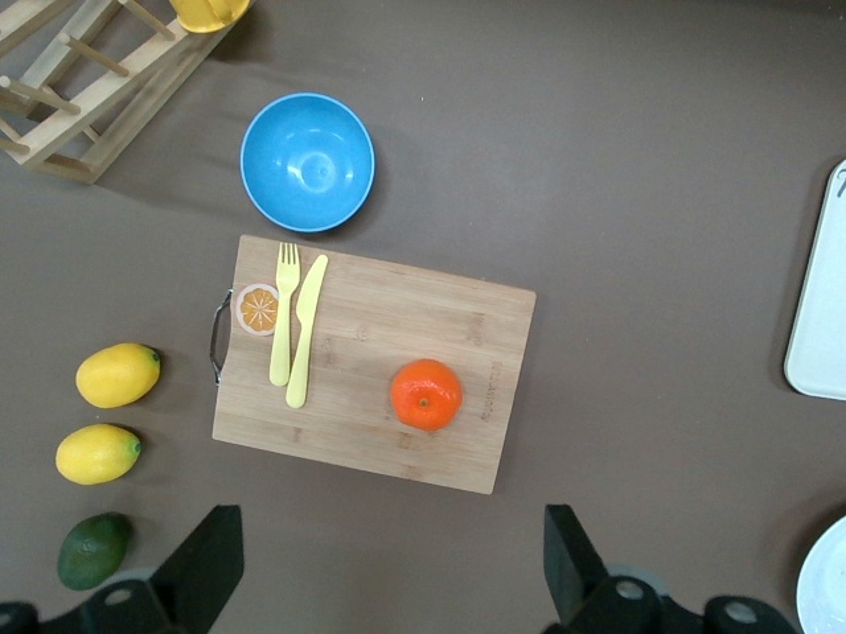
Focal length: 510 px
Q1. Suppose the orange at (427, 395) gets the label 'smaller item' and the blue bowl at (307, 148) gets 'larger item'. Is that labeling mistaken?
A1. No.

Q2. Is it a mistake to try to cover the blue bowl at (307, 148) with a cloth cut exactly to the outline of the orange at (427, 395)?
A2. Yes.

